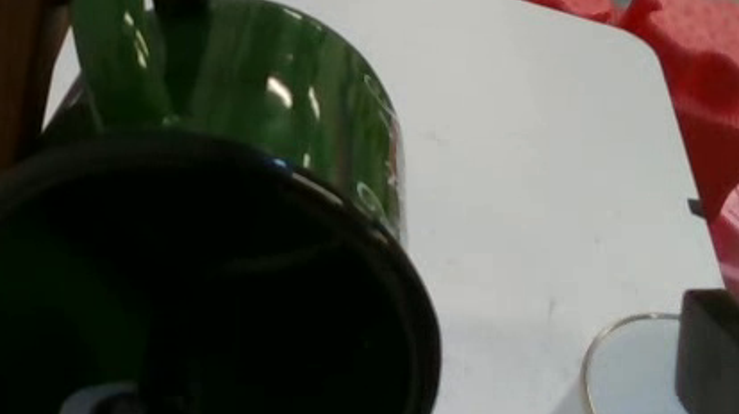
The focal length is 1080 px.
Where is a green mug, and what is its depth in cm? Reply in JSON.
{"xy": [193, 247], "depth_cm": 22.1}
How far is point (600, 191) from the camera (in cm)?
65.5
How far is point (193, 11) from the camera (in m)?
0.197
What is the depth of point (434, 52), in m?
0.730
